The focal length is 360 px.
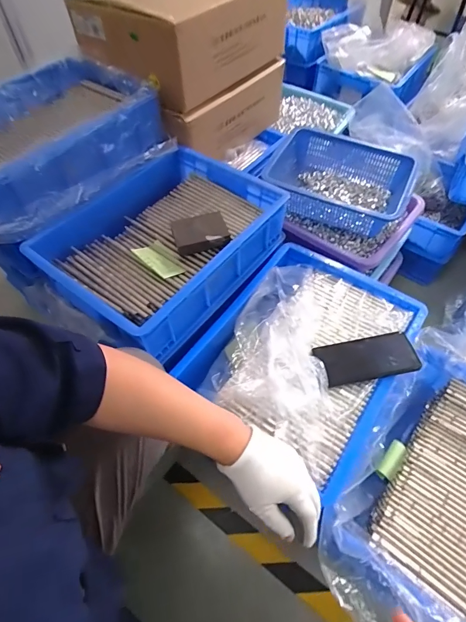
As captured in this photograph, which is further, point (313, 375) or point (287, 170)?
point (287, 170)

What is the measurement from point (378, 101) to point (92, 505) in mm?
1217

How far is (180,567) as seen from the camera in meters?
0.710

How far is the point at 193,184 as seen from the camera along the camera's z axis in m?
0.753

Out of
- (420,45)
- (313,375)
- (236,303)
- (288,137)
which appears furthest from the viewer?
(420,45)

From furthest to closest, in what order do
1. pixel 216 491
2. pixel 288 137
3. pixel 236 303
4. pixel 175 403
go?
pixel 288 137 > pixel 216 491 > pixel 236 303 > pixel 175 403

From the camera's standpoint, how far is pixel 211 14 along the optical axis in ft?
2.121

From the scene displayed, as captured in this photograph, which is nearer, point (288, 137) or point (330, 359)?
point (330, 359)

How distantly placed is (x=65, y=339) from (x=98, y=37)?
702 mm

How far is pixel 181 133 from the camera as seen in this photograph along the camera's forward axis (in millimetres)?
793

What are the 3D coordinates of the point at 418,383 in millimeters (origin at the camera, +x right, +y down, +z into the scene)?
(366, 144, 709)

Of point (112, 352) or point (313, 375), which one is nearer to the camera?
point (112, 352)

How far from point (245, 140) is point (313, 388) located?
26.50 inches

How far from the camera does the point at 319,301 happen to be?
67.6 cm

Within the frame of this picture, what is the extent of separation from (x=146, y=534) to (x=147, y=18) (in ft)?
3.131

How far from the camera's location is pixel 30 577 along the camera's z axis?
0.222 metres

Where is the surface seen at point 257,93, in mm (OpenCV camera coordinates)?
(60, -537, 885)

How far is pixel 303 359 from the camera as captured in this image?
1.941ft

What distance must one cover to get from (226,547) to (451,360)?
58.0 cm

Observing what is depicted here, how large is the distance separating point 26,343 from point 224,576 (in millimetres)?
645

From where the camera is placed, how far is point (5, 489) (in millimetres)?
239

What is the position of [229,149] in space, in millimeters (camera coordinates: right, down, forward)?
(-8, -416, 921)

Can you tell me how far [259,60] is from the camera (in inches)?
32.86
